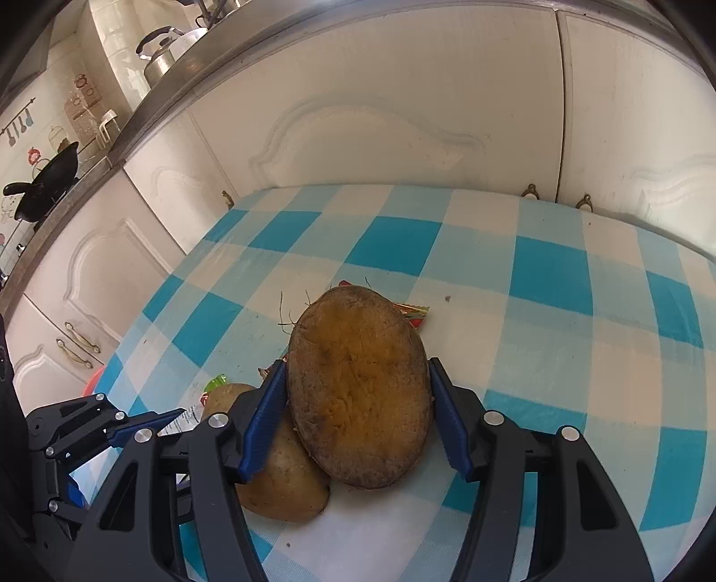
Question: Measure the point at (493, 177) to the point at (531, 286), straight line. (Unit: inches)
Answer: 4

Question: What is the depth value of the point at (195, 267), in inches?
Answer: 10

Question: In this image, is the point at (203, 209) over 8 inches away from the camera?
Answer: yes

